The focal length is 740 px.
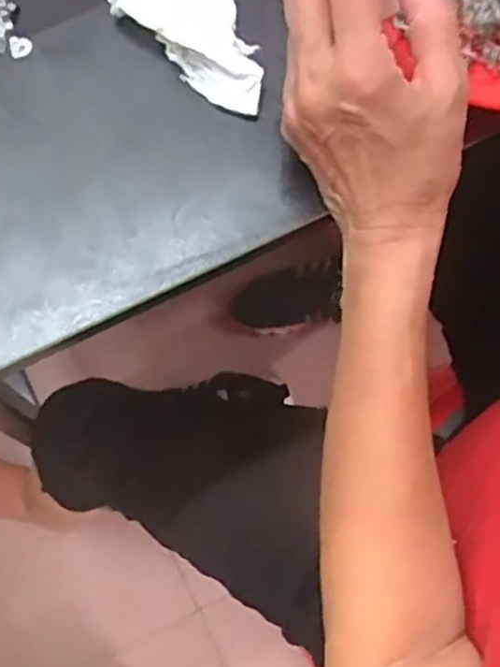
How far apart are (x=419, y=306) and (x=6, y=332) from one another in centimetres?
20.2

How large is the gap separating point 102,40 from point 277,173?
122 millimetres

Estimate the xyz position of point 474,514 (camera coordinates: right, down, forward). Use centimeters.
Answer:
(11.8, 9.6, 39.4)

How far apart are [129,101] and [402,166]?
15.1 centimetres

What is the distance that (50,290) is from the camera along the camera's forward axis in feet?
1.228

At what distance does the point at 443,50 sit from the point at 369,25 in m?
0.036

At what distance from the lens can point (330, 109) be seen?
33.0 centimetres

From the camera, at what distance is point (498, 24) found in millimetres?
412

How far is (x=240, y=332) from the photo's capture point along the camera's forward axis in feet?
3.718

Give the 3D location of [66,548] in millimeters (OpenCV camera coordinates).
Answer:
(-271, 317, 1059)

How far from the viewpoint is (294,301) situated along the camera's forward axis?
1.122 m

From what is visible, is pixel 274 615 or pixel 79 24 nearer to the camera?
pixel 79 24

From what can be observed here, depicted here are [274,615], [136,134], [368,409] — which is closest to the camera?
[368,409]

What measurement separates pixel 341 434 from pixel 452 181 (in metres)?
0.127

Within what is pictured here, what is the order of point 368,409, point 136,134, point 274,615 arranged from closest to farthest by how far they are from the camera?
point 368,409 < point 136,134 < point 274,615

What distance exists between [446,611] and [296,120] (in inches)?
9.24

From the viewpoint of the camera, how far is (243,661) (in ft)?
3.336

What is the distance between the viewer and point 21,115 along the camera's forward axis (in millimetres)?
396

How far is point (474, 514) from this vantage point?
394mm

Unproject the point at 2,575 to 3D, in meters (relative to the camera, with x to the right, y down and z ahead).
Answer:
(-0.362, 0.354, 1.042)

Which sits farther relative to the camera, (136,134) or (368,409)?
(136,134)

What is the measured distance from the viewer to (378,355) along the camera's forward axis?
1.150 ft
